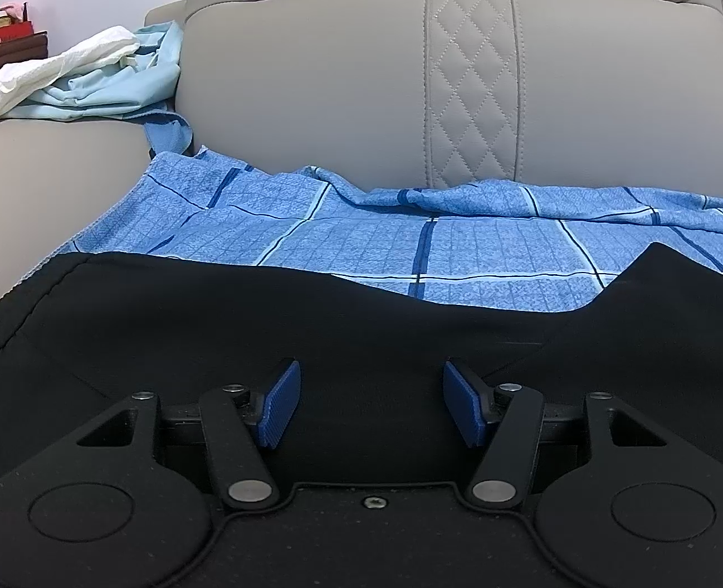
Query: Pixel (574, 250) or pixel (411, 163), which one's closer?
[A] pixel (411, 163) [B] pixel (574, 250)
Result: [B]
Query: Along the viewing direction, how far away is pixel (701, 135)?
[A] 192 mm [B] 88 mm [C] 284 mm [D] 130 mm
Result: [C]
Query: Which object lies further away from the lens, pixel (501, 83) or pixel (276, 33)?
[A] pixel (276, 33) [B] pixel (501, 83)
Result: [A]
Query: From pixel (306, 222), how far is pixel (411, 163)?
[A] 113 mm [B] 205 mm
Result: [A]
Query: Estimate the camera's range to pixel (297, 213).
[A] 356 mm [B] 165 mm
Result: [A]
Query: If I'm looking through this camera, how far away is pixel (306, 222)?
[A] 333 mm [B] 202 mm
Result: [A]
Query: distance from pixel (701, 135) to pixel (501, 83)?
[A] 511 mm [B] 335 mm [C] 145 mm [D] 220 mm
Result: [D]
